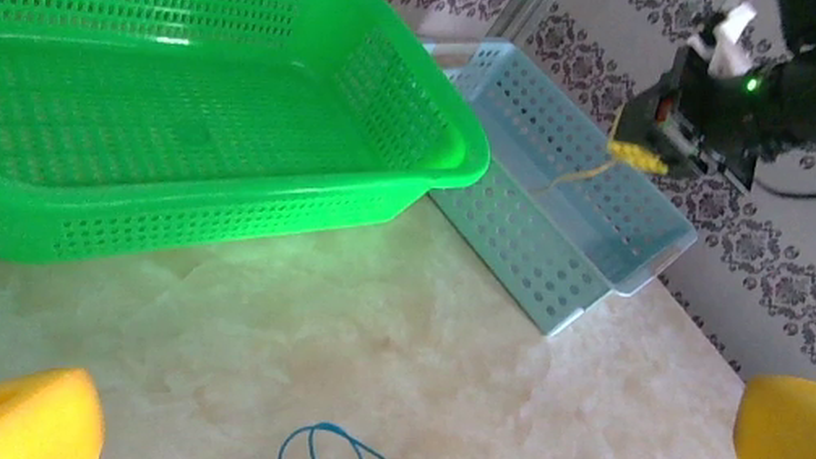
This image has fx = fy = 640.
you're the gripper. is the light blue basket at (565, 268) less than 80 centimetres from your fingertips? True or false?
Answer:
true
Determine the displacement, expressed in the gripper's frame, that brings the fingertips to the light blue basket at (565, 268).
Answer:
right 11.6 centimetres, down 21.5 centimetres, forward 34.7 centimetres
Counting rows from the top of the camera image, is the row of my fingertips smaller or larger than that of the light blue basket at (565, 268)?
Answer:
larger
